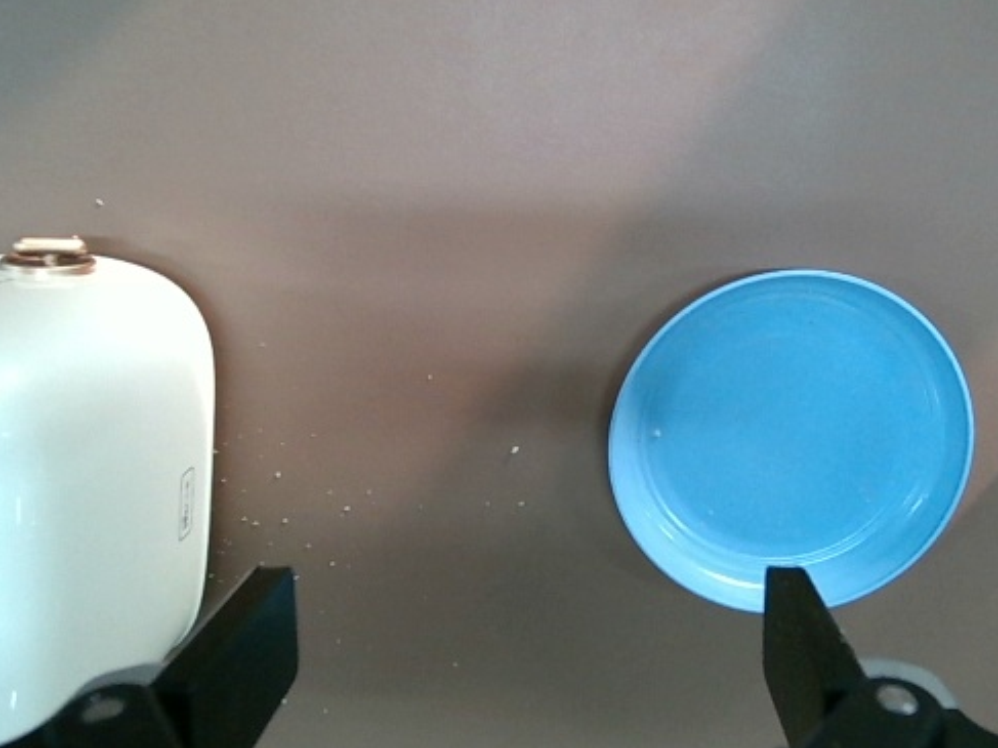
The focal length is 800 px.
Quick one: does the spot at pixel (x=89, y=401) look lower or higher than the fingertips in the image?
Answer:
higher
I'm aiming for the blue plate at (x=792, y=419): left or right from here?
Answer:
right
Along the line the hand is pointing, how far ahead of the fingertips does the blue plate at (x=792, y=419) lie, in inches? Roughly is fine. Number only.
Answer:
11
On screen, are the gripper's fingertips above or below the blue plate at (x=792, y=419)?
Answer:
below
